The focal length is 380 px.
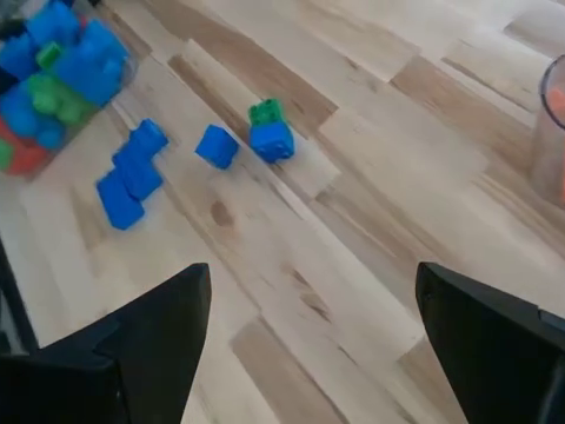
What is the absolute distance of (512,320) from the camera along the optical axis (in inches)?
2.71

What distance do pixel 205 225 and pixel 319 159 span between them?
0.132 metres

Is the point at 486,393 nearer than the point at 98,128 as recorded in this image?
Yes

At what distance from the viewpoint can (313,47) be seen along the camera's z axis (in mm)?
402

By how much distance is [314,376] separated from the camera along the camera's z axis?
0.302 meters

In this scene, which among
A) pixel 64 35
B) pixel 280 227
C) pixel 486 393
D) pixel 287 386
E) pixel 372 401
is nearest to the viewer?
pixel 486 393

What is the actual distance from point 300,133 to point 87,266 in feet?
0.921

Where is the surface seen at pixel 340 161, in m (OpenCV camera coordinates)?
(0.053, -0.046, 0.350)

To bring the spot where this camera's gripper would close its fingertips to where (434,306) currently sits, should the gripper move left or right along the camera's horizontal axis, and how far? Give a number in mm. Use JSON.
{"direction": "right", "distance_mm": 28}

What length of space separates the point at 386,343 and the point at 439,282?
0.716 ft

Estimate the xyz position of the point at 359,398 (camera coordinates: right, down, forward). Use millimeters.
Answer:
(58, 140, 285)

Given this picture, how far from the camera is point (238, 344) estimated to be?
33.4cm

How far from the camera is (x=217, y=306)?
353mm

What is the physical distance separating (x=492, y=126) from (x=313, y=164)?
0.153 m

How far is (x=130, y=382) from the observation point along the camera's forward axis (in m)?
0.062

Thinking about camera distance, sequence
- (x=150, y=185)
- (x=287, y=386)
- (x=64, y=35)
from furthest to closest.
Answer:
1. (x=64, y=35)
2. (x=150, y=185)
3. (x=287, y=386)

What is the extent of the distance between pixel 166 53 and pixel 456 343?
50.4 cm

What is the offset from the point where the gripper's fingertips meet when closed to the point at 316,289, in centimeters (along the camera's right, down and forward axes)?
(1.8, 4.7, 21.4)

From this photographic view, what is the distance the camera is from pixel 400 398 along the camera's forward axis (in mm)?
275

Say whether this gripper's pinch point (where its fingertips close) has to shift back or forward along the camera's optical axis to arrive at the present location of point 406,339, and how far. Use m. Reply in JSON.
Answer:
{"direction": "forward", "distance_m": 0.176}

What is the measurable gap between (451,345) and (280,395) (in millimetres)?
251

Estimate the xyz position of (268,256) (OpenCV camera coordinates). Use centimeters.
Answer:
(-1.2, 4.0, 34.9)

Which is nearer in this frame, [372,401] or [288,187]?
[372,401]

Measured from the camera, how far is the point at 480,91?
0.321 metres

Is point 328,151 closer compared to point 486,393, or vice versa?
point 486,393

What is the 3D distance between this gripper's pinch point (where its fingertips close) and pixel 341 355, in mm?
215

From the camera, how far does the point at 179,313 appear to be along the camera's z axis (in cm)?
8.1
